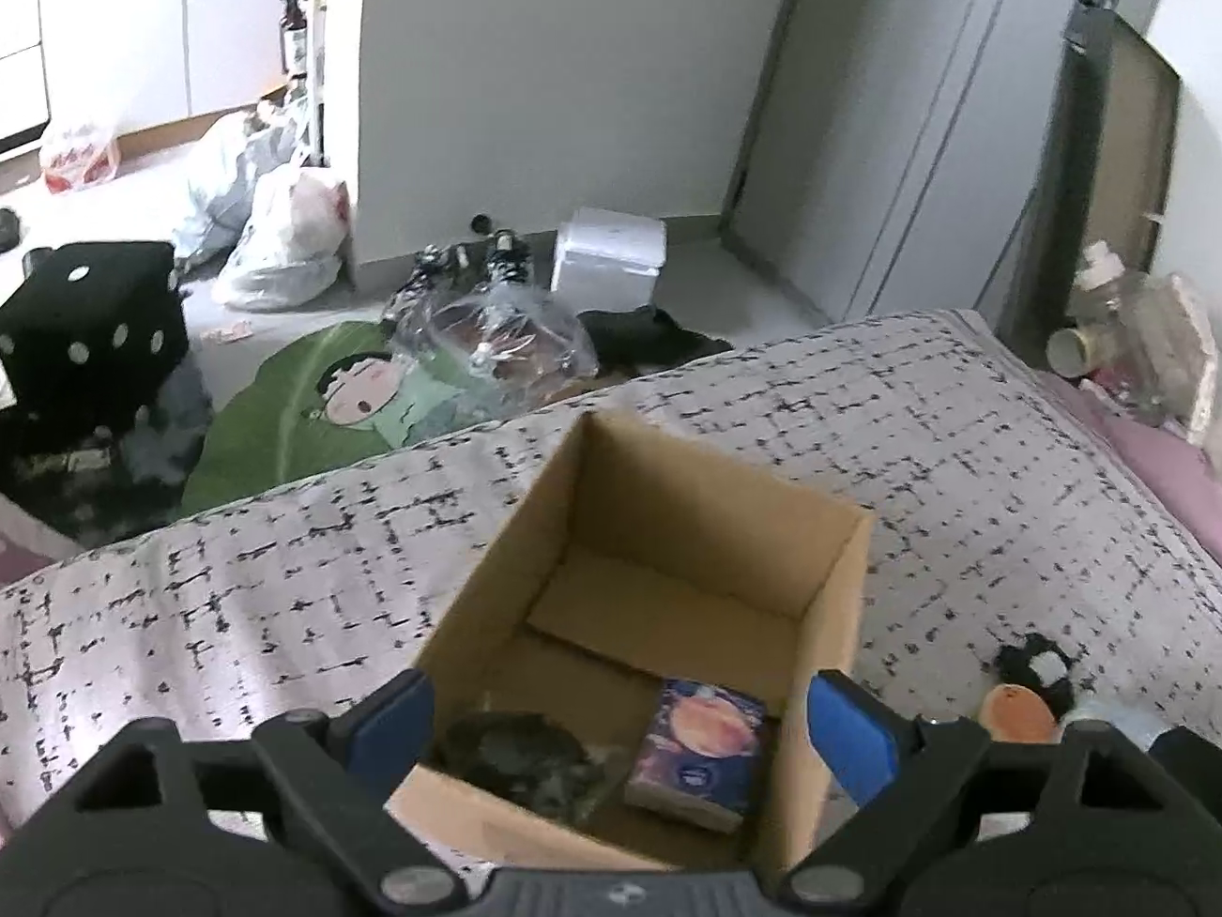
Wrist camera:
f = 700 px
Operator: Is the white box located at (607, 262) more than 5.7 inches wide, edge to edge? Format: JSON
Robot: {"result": true}
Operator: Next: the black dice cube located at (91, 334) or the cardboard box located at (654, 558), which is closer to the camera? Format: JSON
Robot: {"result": "cardboard box"}
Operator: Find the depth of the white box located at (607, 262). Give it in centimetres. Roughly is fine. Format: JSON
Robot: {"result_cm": 129}
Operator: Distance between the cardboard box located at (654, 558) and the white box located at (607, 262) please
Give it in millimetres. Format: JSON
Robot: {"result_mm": 1026}
